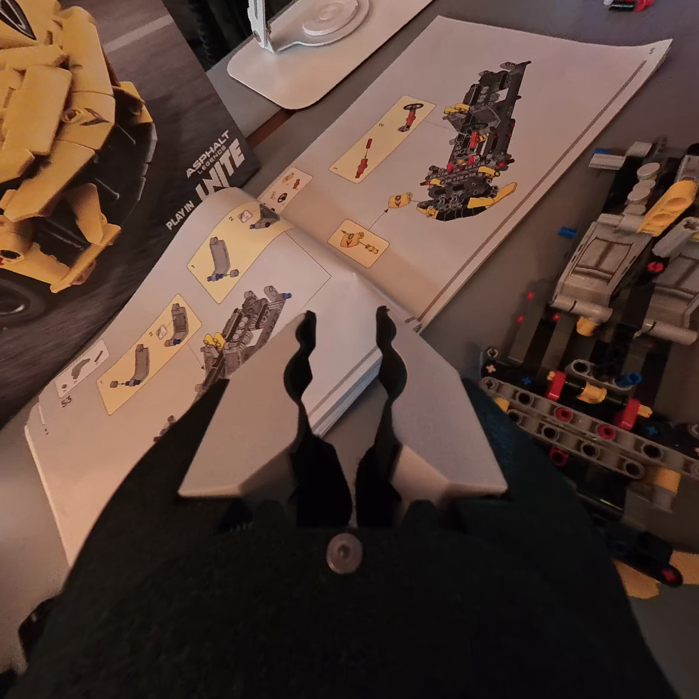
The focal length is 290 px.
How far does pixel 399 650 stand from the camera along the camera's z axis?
4.0cm

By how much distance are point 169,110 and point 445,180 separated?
202mm

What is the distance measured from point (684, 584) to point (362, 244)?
236 millimetres

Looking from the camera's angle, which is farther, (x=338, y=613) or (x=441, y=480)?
(x=441, y=480)

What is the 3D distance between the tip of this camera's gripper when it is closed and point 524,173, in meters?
0.169

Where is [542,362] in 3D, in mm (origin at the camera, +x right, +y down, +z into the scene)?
(101, 7, 154)

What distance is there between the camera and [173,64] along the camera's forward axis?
0.637 feet

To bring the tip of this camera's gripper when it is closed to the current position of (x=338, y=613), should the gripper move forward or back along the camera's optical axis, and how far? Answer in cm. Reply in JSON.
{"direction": "back", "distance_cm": 11.0}

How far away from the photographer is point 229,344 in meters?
0.210

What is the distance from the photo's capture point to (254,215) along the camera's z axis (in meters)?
0.220

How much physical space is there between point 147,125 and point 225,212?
0.070 metres

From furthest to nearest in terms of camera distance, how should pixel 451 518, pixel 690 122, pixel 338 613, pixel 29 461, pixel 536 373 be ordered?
pixel 29 461 > pixel 690 122 > pixel 536 373 > pixel 451 518 > pixel 338 613

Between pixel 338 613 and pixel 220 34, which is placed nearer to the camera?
pixel 338 613

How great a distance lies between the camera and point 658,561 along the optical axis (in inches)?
4.34

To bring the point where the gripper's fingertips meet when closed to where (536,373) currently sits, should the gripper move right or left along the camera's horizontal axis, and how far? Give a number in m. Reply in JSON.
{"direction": "right", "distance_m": 0.099}

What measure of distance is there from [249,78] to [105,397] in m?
0.362

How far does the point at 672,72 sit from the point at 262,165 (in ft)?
1.030

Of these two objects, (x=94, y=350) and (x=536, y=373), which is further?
(x=94, y=350)

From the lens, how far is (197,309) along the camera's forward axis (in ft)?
0.735

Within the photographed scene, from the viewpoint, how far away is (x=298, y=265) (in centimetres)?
20.1

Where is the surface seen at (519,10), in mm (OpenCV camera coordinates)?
(150, -298, 258)

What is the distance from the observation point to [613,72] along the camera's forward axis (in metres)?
0.209

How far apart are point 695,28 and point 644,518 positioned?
334 millimetres

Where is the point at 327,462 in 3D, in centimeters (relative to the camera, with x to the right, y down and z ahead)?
(-1.3, 6.7, 17.3)

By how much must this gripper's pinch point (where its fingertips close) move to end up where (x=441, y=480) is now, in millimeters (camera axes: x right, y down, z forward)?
(20, 43, -88)

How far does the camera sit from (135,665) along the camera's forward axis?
0.039 meters

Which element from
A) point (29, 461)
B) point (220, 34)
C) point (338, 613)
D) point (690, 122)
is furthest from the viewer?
point (220, 34)
